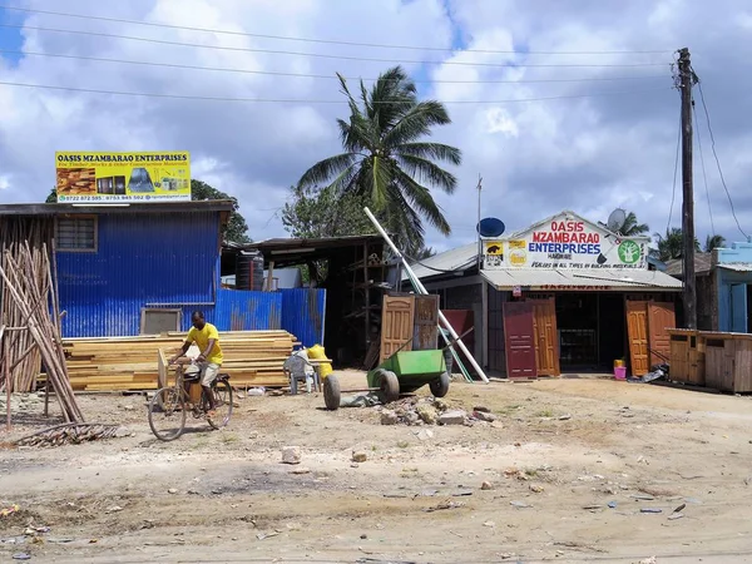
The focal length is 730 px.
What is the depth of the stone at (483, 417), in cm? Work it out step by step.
Endpoints: (472, 413), (495, 418)
Real size ≈ 37.9 cm
Size in pixels = √((495 − 472)² + (418 − 413)²) = 24 px
Distance = focal length × real size ÷ size in pixels = 730 × 37.9 ÷ 24 = 1152.8 cm
